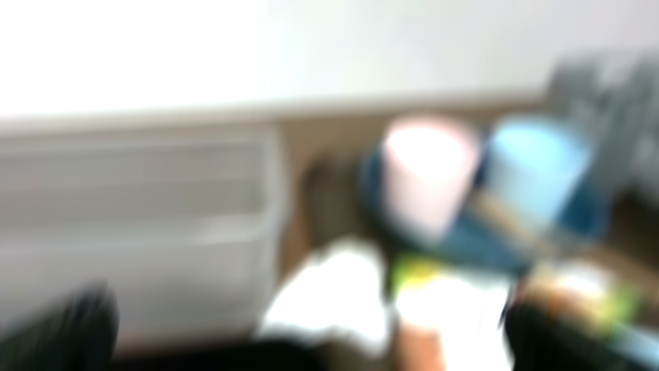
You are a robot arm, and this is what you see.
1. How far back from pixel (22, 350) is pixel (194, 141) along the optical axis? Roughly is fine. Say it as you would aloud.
two hundred sixty millimetres
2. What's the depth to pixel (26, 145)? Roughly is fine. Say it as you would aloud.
three hundred four millimetres
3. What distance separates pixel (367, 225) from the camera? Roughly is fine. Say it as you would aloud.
three hundred ninety millimetres
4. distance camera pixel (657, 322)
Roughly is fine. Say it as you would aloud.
three hundred eight millimetres
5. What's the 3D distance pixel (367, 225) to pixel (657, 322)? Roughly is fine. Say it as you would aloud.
two hundred twenty-three millimetres
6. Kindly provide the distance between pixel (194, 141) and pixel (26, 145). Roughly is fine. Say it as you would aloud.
one hundred twenty-eight millimetres
